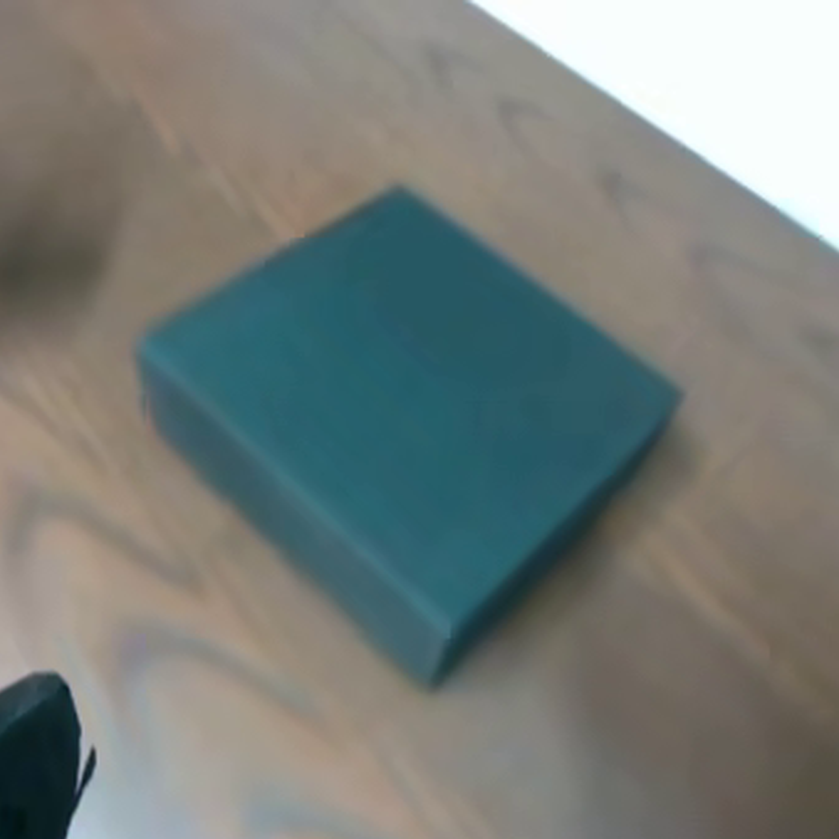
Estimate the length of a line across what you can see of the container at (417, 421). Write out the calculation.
Physical span ≈ 18.8 cm
Edges: (268, 535), (516, 268)
Span in the image = √((516 - 268)² + (535 - 268)²) = 364 px
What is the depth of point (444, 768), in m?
0.366
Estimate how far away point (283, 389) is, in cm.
36.4
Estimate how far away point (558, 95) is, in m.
0.674
